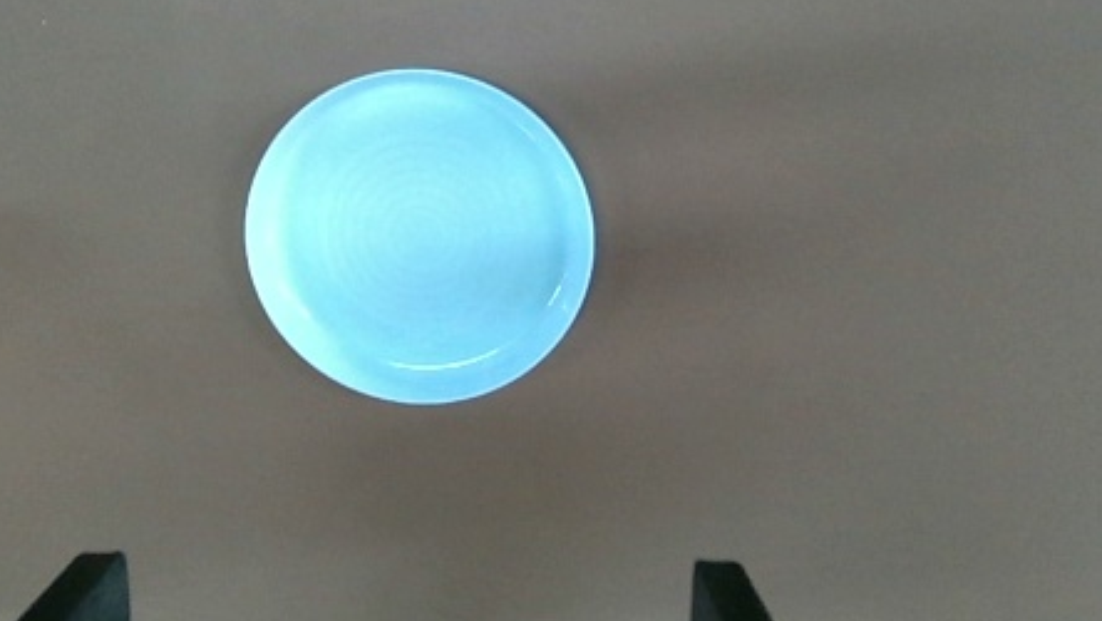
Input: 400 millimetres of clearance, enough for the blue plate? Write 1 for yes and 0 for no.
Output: 1
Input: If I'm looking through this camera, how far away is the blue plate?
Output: 519 millimetres
